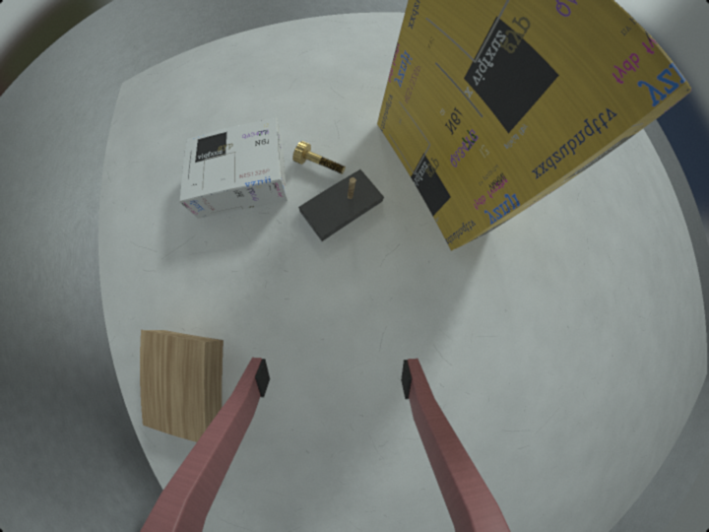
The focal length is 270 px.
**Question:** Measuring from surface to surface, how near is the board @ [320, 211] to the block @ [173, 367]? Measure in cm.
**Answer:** about 11 centimeters

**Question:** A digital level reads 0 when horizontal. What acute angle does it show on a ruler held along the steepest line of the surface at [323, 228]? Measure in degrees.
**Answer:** about 1°

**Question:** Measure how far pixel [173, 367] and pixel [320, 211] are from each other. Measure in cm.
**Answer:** about 16 centimeters

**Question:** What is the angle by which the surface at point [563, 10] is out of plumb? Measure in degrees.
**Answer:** about 0°

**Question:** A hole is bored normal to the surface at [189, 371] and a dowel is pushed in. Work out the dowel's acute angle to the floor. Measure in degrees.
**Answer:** about 90°

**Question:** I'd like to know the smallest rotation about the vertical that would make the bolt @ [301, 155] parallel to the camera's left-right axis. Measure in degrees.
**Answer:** about 26°

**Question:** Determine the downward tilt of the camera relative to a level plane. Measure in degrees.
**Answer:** about 77°

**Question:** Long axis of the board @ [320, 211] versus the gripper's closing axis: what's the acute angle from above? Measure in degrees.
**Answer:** about 36°

